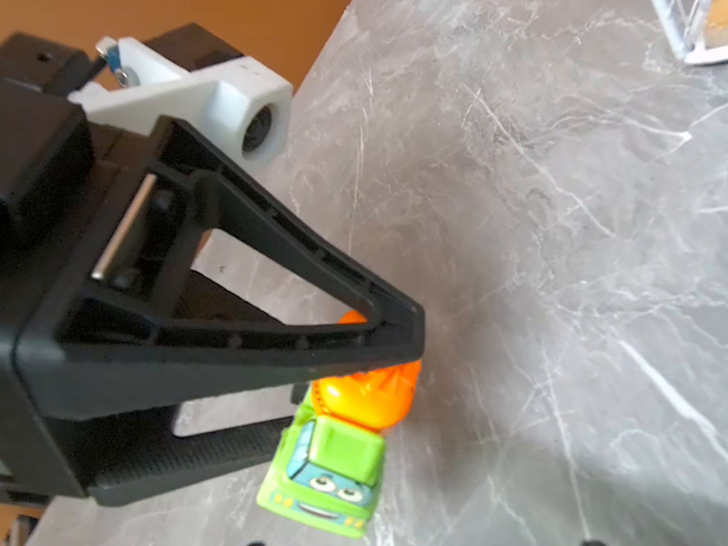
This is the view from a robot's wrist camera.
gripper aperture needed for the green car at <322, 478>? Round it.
Roughly 0.03 m

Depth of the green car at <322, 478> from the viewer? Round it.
Roughly 0.12 m

